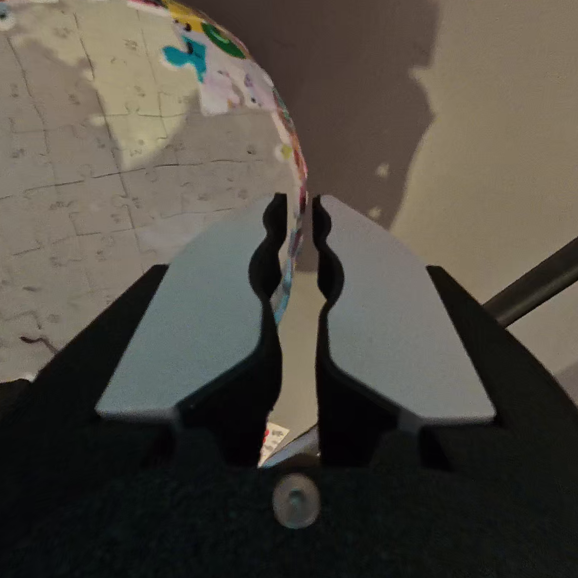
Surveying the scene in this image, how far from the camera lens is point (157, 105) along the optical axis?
0.565 ft

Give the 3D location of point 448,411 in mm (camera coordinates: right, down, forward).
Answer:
(26, 19, 67)

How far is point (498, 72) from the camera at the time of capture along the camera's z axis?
15.0 cm

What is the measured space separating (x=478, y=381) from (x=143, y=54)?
96 mm

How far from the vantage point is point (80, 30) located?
0.259 ft

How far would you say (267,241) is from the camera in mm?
101

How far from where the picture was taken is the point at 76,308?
6.91 inches

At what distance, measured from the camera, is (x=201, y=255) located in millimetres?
97

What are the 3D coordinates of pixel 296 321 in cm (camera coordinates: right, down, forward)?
(0.5, 1.8, 25.3)

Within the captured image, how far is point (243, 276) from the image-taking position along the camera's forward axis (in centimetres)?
9.1

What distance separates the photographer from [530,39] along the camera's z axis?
0.460 feet

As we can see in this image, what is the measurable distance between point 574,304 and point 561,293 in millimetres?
12

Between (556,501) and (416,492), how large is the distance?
0.067 feet

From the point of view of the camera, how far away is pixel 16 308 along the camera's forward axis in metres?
0.155

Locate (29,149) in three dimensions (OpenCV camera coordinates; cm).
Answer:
(-10.6, -5.8, 15.7)

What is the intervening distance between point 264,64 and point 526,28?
0.354 ft
